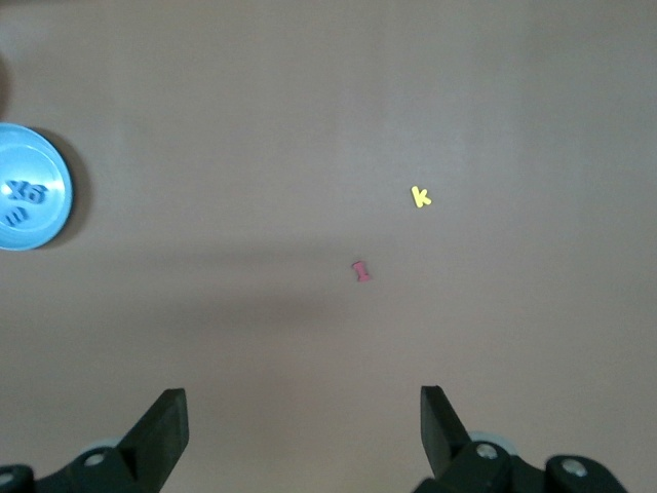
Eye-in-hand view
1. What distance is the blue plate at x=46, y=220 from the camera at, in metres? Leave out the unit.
0.642
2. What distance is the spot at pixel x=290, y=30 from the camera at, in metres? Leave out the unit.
0.597
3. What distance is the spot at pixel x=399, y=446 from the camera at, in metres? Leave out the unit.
0.669
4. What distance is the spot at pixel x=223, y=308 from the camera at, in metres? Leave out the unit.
0.654
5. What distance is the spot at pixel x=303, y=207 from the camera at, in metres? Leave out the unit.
0.628
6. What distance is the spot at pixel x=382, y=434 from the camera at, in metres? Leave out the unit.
0.667
